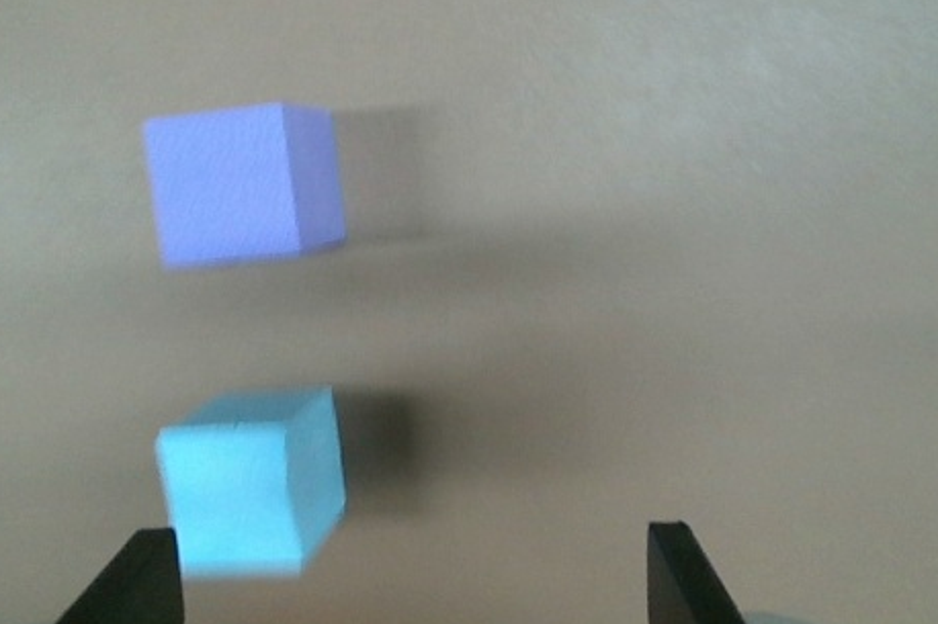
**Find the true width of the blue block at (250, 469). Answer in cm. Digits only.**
8.2

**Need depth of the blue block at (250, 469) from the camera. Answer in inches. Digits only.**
12.7

